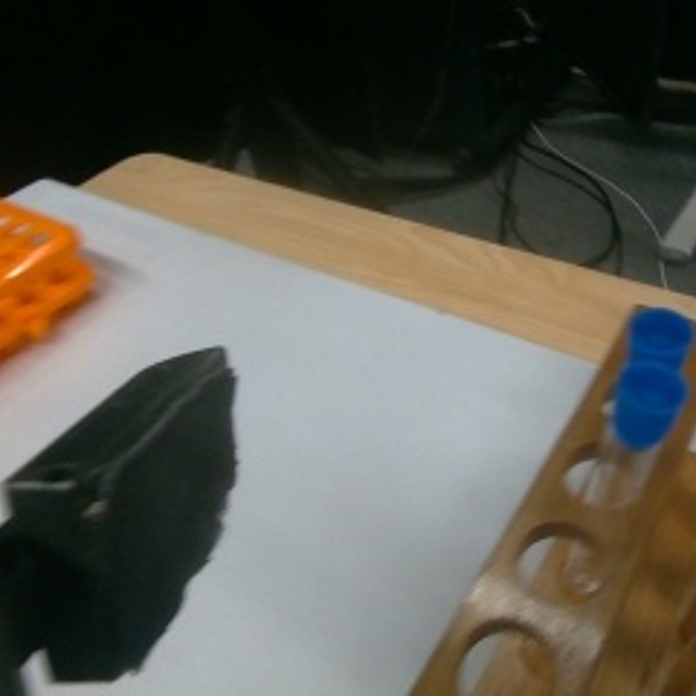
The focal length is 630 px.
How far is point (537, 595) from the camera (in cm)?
15.7
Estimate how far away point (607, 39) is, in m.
1.634
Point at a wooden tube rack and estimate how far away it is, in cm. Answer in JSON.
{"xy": [595, 639], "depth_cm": 14.8}
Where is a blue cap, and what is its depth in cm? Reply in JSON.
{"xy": [651, 390], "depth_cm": 15.3}
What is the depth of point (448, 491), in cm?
27.9
